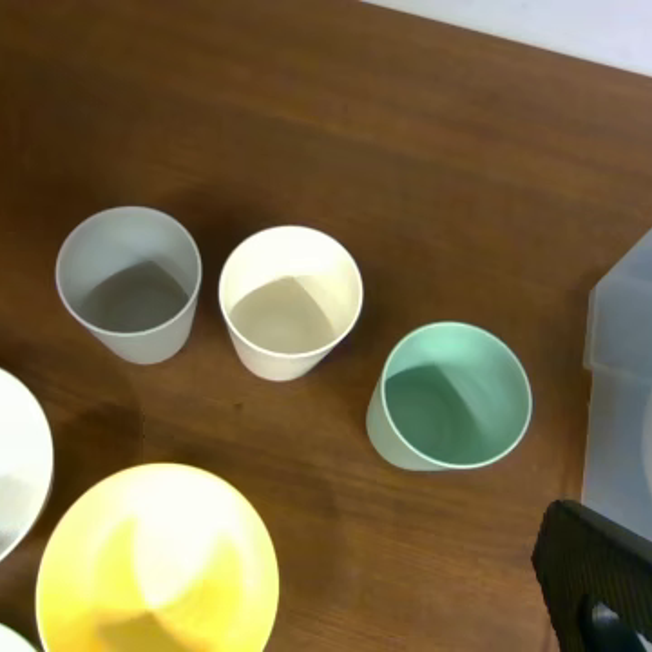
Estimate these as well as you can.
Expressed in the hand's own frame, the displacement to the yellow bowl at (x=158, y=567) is 59 millimetres left, 198 millimetres down and 169 millimetres forward.
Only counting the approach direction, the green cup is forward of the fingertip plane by 239 millimetres.
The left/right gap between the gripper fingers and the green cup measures 117 millimetres right.
